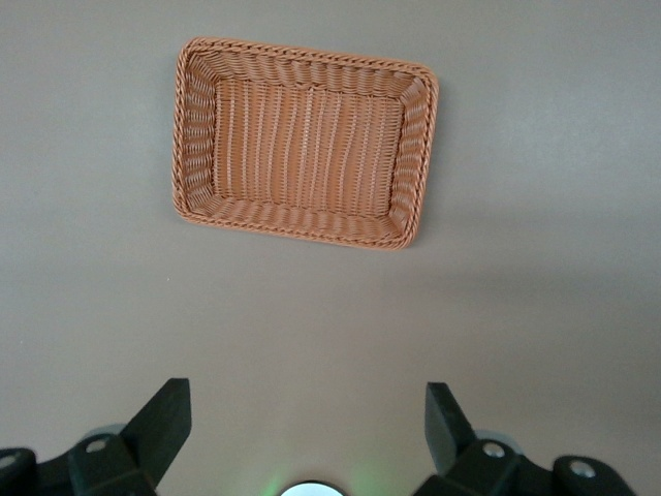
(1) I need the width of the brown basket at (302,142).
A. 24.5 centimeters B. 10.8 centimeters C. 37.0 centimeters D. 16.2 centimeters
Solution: A.
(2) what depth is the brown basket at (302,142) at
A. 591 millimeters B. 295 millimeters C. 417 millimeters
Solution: A.
